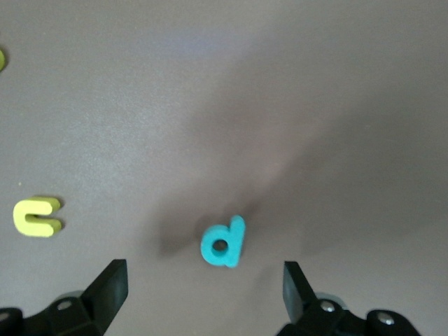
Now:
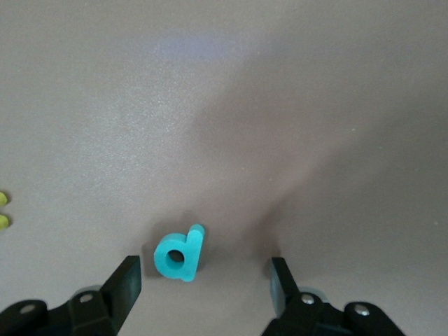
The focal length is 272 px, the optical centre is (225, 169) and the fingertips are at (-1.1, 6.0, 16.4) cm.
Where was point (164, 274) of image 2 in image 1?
[210, 262]
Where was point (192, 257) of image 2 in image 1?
[235, 245]
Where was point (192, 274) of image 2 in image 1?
[235, 260]
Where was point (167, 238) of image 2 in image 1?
[212, 229]
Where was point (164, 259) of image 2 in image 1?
[210, 248]
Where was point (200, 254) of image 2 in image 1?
[243, 242]
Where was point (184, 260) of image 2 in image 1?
[228, 247]
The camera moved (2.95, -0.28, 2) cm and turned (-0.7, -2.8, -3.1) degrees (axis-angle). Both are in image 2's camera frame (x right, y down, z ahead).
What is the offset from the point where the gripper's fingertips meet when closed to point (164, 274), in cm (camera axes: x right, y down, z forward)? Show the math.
Match in image 1: (210, 262)
Lens distortion: small
Corrected for the turn = (210, 262) rotated by (0.7, 2.8, 3.1) degrees = (218, 258)
Shift in x = 218 - 164 = 54 px
Pixels from centre = 218 - 225 = -7 px
Depth = (focal length · move right - pixels from centre · move ahead) / shift = (272 · 2.95 - (-7) · 2) / 54 = (802.4 - (-14)) / 54 = 816.4 / 54 = 15.1 cm
Right of the camera = (x - centre x) · depth / focal length = (164 - 225) · 15.1 / 272 = -3.4 cm
Down from the camera = (y - centre y) · depth / focal length = (274 - 169) · 15.1 / 272 = 5.8 cm
From the fingertips = (right, down, depth) - fingertips = (-3.4, 5.8, 15.1) - (-1.1, 6.0, 16.4) = (-2.3, -0.2, -1.3) cm
Between the fingers? maybe
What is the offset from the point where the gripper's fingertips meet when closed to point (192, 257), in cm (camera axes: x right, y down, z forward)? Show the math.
Match in image 1: (235, 245)
Lens distortion: small
Corrected for the turn = (235, 245) rotated by (0.7, 2.8, 3.1) degrees = (244, 242)
Shift in x = 244 - 192 = 52 px
Pixels from centre = 244 - 225 = 19 px
Depth = (focal length · move right - pixels from centre · move ahead) / shift = (272 · 2.95 - 19 · 2) / 52 = (802.4 - 38) / 52 = 764.4 / 52 = 14.7 cm
Right of the camera = (x - centre x) · depth / focal length = (192 - 225) · 14.7 / 272 = -1.8 cm
Down from the camera = (y - centre y) · depth / focal length = (257 - 169) · 14.7 / 272 = 4.8 cm
From the fingertips = (right, down, depth) - fingertips = (-1.8, 4.8, 14.7) - (-1.1, 6.0, 16.4) = (-0.7, -1.2, -1.7) cm
Between the fingers? maybe
